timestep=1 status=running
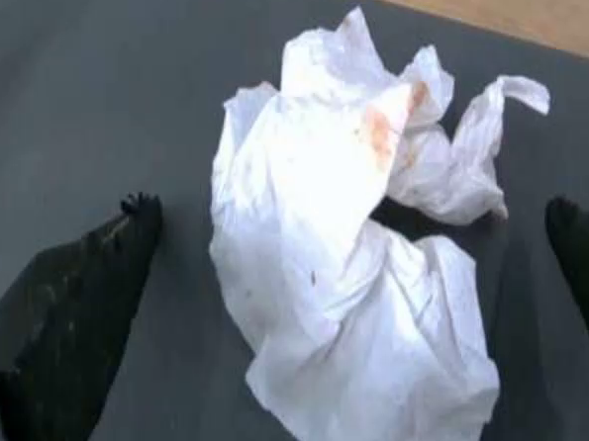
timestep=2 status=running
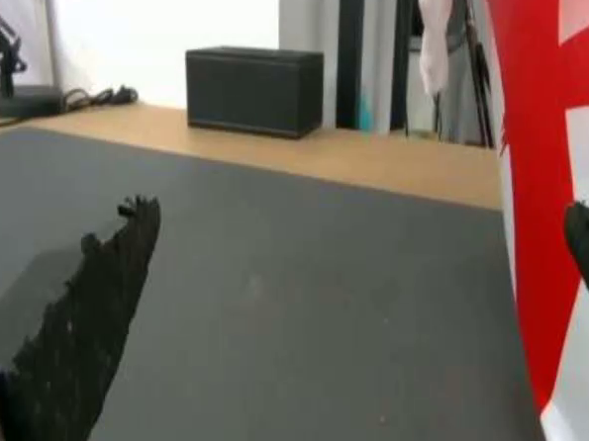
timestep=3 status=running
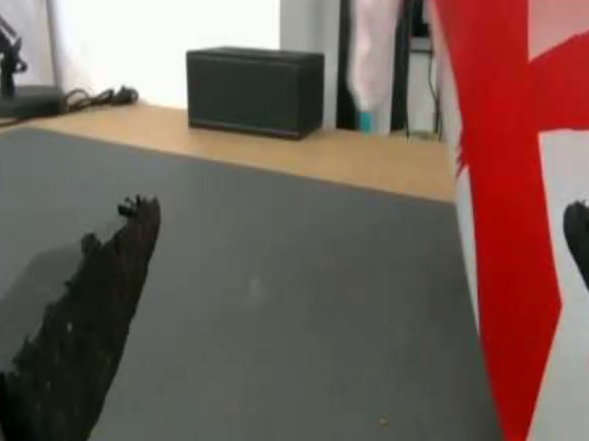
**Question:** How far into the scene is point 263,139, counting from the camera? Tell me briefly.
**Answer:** Approximately 0.763 meters.

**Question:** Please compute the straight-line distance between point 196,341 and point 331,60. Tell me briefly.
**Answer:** About 0.840 meters.

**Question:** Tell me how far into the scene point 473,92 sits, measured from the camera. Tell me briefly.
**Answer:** Roughly 0.197 meters.

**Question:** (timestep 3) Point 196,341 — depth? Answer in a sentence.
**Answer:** That's 0.323 meters.

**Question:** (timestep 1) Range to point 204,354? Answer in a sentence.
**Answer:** The depth is 0.109 meters.

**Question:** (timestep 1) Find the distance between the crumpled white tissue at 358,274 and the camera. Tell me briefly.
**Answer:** Estimated at 0.091 meters.

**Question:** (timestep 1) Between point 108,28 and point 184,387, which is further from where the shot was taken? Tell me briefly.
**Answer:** Point 108,28, by depth.

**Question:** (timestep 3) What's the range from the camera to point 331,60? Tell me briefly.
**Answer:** 1.081 meters or so.

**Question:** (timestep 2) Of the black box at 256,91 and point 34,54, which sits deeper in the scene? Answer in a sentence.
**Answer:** Point 34,54 is farther.

